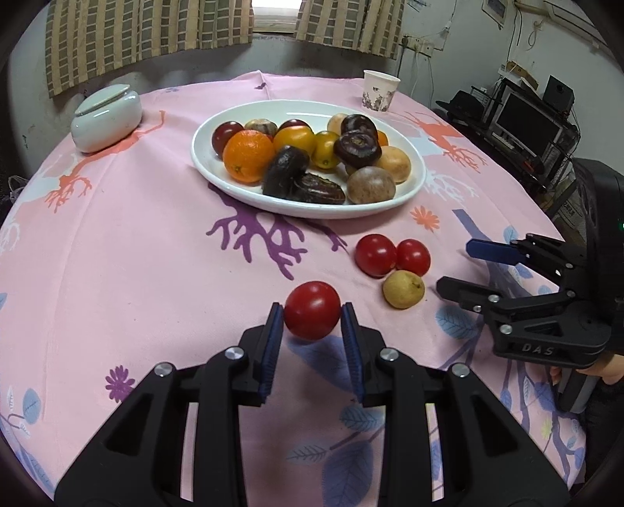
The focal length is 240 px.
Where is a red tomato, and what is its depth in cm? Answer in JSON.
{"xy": [312, 315], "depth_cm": 11.0}
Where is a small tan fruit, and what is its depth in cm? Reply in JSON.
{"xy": [404, 289], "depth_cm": 13.9}
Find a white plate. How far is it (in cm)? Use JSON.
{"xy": [413, 187], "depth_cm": 19.5}
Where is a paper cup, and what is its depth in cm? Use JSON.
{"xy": [380, 90], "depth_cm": 35.4}
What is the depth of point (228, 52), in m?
0.67
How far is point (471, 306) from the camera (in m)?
0.13
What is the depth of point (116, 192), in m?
0.18
